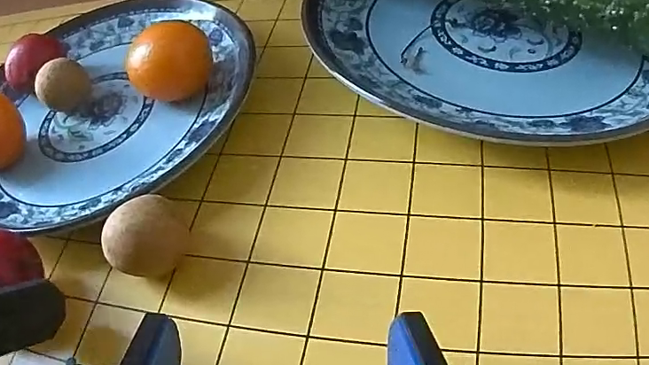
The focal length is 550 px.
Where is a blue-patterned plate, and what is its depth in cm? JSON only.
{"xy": [460, 64], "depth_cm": 20.6}
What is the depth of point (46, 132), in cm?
22.8
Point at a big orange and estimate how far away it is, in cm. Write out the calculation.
Pixel: (169, 60)
Opposite edges: (168, 20), (168, 101)
Span in pixels = 101 - 20 = 81 px
Actual span ≈ 3.2 cm
Distance = focal length * actual span / span in pixels = 550 * 3.2 / 81 = 21.7 cm
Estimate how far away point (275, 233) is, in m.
0.175
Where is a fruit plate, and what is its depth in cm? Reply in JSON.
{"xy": [90, 160], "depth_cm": 20.9}
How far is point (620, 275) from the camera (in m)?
0.141
